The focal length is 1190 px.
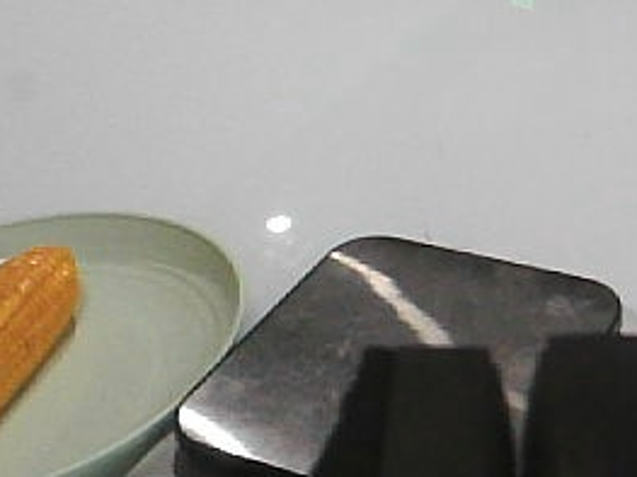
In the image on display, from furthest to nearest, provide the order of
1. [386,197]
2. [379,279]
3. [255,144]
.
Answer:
1. [255,144]
2. [386,197]
3. [379,279]

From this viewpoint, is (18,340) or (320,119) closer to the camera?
(18,340)

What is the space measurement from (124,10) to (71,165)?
254 millimetres

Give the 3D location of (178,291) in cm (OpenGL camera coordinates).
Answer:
(-6.5, -2.4, -58.3)

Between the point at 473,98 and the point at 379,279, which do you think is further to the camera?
the point at 473,98

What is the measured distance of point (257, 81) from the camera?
0.806 meters

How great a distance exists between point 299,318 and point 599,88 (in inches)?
12.75

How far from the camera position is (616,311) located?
1.575 ft

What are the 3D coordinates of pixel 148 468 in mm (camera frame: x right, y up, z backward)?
(-61, -83, -467)

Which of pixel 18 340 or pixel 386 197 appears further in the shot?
pixel 386 197

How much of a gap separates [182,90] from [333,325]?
0.351m

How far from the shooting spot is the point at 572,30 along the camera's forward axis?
82.2 centimetres

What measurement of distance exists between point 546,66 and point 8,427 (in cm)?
41.8

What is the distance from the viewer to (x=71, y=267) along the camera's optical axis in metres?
0.563

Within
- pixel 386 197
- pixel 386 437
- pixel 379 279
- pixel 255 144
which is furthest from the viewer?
pixel 255 144

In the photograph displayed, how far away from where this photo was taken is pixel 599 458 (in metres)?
0.092

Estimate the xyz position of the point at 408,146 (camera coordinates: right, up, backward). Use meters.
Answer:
(0.052, 0.054, -0.704)

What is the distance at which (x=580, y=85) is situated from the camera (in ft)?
2.448

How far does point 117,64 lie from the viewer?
33.73 inches

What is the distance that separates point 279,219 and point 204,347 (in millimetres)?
125

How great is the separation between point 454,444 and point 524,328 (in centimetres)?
39.3

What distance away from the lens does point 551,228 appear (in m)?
0.609

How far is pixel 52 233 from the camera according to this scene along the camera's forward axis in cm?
61.8
